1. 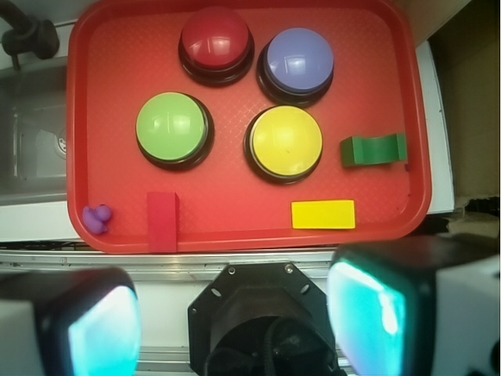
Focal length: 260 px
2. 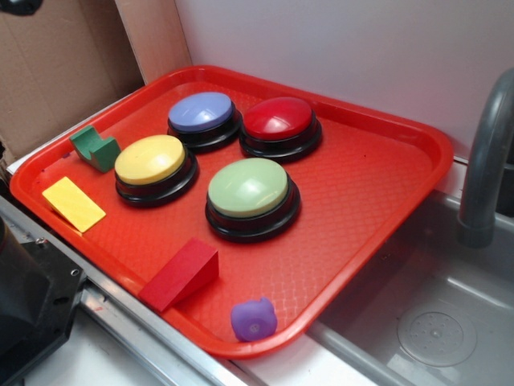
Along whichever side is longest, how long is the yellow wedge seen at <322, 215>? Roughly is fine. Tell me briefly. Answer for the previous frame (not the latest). That's around 66 mm.
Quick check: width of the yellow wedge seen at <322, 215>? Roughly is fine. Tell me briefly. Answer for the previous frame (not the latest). About 31 mm.
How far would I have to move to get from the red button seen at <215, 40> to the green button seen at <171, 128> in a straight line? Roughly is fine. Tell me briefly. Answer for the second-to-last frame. Around 104 mm, point to point.
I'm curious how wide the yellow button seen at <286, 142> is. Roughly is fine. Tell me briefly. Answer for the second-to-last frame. 75 mm, roughly.
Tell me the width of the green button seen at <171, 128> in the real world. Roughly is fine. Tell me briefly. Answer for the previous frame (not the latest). Looks like 73 mm.
